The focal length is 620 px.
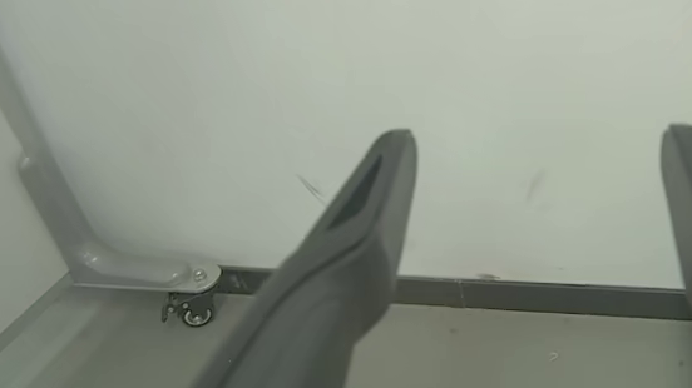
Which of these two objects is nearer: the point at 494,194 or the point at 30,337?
the point at 494,194

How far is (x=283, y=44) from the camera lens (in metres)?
0.646

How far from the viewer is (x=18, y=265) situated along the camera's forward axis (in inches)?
33.54

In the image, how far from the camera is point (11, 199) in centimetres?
83.8

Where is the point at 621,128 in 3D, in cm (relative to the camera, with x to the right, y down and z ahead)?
(25.9, -6.0, 55.1)

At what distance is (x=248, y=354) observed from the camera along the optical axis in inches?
2.97

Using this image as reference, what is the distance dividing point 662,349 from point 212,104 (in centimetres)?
57.2

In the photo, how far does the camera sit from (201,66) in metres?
0.707

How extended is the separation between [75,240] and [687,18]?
0.776m

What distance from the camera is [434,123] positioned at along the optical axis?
0.634m

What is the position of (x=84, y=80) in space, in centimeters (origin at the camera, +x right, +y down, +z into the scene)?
(-28.9, -13.2, 78.3)

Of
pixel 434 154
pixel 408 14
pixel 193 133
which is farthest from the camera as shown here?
pixel 193 133

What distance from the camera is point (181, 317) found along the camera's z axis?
88.8 centimetres

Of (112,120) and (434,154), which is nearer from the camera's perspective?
(434,154)

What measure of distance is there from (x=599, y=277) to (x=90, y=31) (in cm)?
62.1

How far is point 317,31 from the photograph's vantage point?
0.622m

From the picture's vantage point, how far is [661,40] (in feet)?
1.584

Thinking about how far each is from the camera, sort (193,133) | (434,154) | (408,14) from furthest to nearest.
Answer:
(193,133), (434,154), (408,14)

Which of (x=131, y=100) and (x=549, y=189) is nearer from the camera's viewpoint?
(x=549, y=189)

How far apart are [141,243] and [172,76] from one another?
11.32 inches

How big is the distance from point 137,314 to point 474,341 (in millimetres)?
467

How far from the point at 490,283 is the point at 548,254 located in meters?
0.089

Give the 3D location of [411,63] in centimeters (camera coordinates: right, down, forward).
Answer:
(6.3, -12.7, 60.2)
